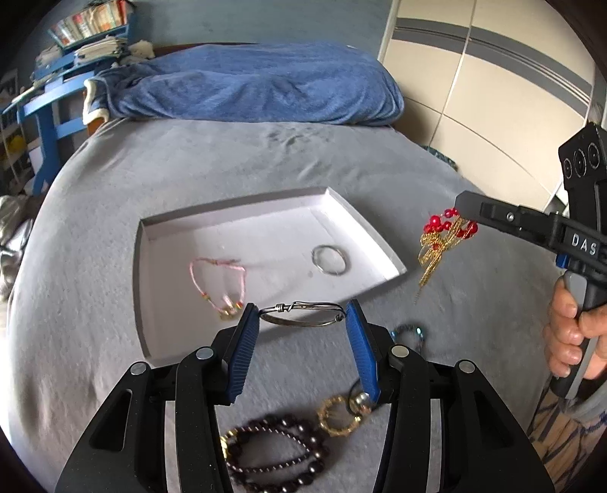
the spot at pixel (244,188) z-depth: 39.8 centimeters
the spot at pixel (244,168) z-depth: 44.8 centimeters
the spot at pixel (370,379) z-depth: 6.9 centimeters
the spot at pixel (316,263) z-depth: 29.3 centimeters
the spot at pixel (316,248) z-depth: 31.3 centimeters
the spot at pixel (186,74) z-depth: 63.6 centimeters
